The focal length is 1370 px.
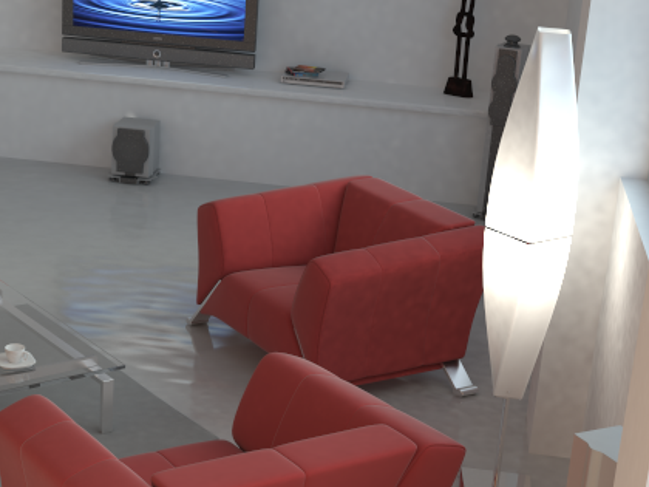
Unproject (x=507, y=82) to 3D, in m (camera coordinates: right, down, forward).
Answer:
(1.13, -0.99, 8.56)

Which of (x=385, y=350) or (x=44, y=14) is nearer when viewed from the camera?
(x=385, y=350)

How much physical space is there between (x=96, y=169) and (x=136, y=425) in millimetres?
4030

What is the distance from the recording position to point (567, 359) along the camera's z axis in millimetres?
5504

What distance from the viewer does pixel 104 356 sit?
5531 millimetres

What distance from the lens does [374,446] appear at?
3931mm

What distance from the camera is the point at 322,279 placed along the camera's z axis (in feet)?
18.5

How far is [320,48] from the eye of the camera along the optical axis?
378 inches

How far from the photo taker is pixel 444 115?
9021 millimetres

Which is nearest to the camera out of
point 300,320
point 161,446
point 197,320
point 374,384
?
point 161,446

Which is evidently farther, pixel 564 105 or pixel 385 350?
pixel 385 350

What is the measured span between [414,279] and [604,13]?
4.64 feet

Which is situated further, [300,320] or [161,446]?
[300,320]

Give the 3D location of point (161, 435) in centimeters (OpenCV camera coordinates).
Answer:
(-66, 78, 552)

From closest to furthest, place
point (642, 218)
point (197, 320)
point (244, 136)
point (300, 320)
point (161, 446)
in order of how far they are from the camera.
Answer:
point (642, 218), point (161, 446), point (300, 320), point (197, 320), point (244, 136)

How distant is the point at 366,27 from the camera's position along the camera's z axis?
9.51 m

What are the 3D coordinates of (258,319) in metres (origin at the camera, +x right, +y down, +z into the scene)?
(-0.29, 0.34, 6.05)

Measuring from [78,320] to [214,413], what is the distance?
1205 mm

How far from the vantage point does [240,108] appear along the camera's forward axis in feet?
30.1

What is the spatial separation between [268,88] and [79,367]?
404 cm

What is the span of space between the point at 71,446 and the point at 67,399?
1.93m

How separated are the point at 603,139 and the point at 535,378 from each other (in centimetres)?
110

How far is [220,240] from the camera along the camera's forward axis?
20.8ft
